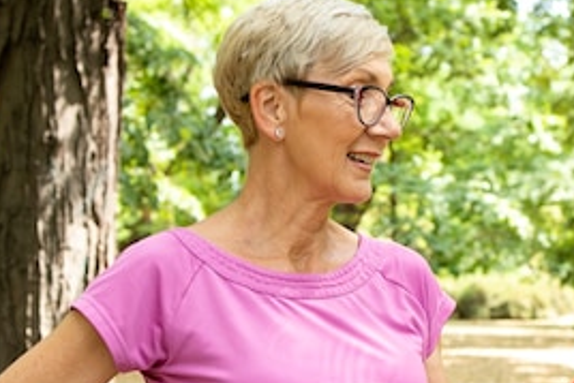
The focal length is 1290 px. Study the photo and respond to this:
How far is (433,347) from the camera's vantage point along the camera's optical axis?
2219 mm

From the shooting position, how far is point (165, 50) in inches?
640

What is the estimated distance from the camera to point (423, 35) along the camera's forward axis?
77.4ft

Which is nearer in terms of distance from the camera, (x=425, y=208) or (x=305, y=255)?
(x=305, y=255)

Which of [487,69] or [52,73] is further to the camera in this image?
[487,69]

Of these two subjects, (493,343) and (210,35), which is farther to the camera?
(493,343)

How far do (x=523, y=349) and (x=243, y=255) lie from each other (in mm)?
22332

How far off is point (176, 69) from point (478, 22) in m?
9.46

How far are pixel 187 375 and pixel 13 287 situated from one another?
4661 mm

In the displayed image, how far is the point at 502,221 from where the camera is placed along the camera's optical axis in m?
32.9

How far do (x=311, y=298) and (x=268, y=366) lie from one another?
0.54 feet

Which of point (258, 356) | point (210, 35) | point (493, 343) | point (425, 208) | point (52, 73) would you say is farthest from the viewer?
point (425, 208)

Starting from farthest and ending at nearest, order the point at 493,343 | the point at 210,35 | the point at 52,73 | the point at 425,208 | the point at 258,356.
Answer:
the point at 425,208
the point at 493,343
the point at 210,35
the point at 52,73
the point at 258,356

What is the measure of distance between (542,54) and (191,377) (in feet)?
98.1

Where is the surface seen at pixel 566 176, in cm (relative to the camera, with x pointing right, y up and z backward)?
(713, 39, -3250)

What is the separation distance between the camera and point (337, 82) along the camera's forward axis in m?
2.07

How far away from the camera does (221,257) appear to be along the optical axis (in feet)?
6.67

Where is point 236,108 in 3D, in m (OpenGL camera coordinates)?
(-0.08, 0.14, -2.17)

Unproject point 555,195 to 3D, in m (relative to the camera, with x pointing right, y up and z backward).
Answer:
(6.91, -0.10, -32.78)

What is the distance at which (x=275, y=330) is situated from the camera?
196 cm

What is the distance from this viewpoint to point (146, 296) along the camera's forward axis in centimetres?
197

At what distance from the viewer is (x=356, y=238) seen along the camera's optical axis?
88.0 inches

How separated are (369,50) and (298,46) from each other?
12 cm
